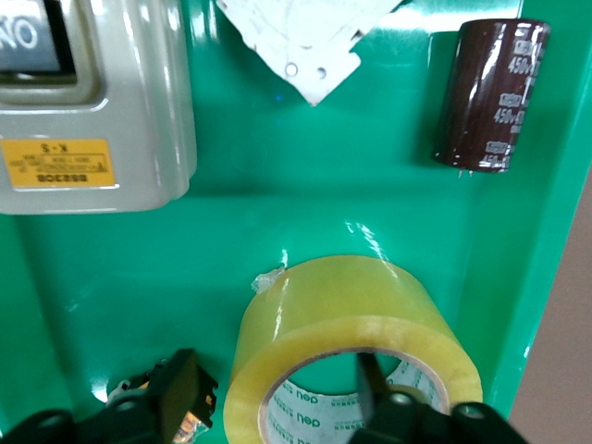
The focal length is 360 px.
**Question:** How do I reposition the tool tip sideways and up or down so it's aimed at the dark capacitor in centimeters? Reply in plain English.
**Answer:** 7.8 centimetres right and 11.2 centimetres up to line up with the dark capacitor.

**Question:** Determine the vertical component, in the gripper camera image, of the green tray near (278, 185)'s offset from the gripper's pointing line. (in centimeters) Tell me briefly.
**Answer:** Moving 8.0 centimetres up aligns it.

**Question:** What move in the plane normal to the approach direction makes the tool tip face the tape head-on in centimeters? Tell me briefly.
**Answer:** Slide 2.7 centimetres right and 3.1 centimetres up.

